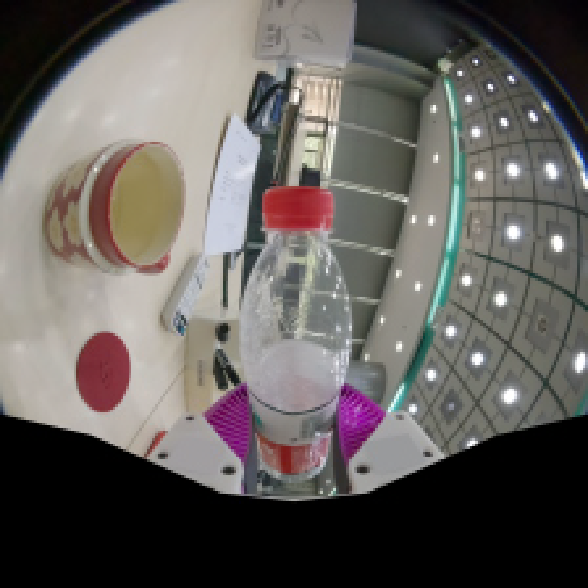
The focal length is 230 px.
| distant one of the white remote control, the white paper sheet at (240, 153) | the white paper sheet |
